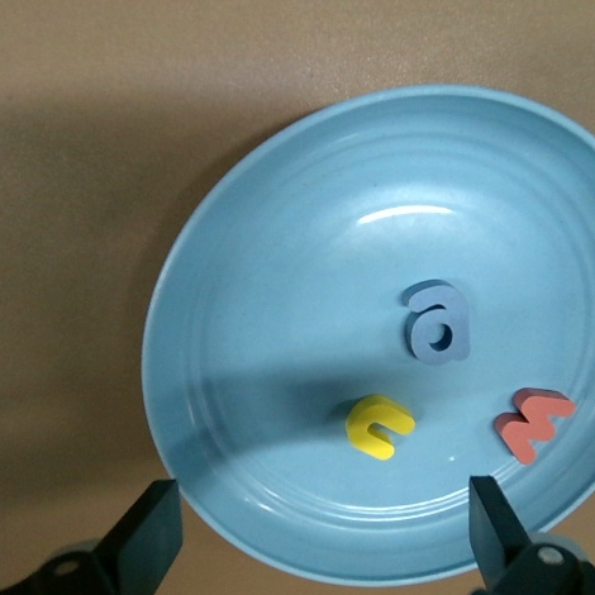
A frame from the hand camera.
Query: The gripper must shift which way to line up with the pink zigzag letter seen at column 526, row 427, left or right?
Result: right
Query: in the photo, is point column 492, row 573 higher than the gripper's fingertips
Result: no
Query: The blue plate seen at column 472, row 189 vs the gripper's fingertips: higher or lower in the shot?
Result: higher
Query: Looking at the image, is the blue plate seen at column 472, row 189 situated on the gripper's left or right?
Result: right
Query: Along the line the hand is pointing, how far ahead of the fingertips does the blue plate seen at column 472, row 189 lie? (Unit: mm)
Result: 26 mm
